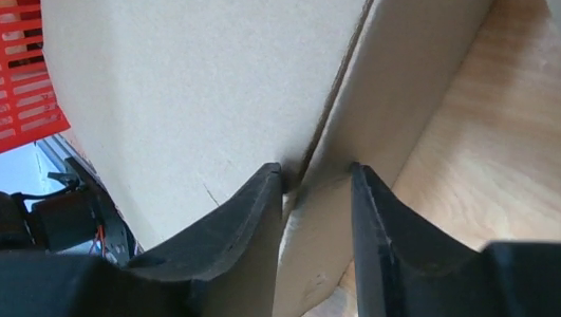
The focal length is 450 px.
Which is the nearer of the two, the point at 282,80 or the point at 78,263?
the point at 78,263

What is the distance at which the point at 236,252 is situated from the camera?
0.081m

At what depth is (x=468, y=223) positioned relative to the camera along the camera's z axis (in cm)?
17.0

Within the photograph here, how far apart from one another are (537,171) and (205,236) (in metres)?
0.113

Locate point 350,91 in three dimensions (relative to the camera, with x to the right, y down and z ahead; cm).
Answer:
(1.8, -1.8, 11.7)

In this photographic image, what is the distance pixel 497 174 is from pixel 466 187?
0.046ft

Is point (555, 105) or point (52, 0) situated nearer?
point (555, 105)

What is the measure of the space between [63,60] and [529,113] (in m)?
0.301

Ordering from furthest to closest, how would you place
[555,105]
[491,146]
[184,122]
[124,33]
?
[124,33], [184,122], [491,146], [555,105]

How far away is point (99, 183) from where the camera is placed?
55.7 centimetres

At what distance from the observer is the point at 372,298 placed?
0.310ft

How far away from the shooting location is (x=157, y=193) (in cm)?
23.8

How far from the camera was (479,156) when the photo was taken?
0.520 ft

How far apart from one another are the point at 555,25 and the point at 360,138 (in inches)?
2.64

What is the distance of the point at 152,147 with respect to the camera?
22.8 cm

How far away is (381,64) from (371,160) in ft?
0.156

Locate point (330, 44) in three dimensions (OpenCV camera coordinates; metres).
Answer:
(0.013, -0.029, 0.114)

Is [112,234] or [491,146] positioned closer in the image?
[491,146]

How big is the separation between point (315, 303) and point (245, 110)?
0.425ft

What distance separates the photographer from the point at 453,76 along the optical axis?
0.156 meters

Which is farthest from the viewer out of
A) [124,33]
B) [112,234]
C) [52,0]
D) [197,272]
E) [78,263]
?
[112,234]

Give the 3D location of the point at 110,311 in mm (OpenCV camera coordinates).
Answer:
(-15, 13, 42)

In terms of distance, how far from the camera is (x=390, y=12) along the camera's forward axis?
10.4 centimetres
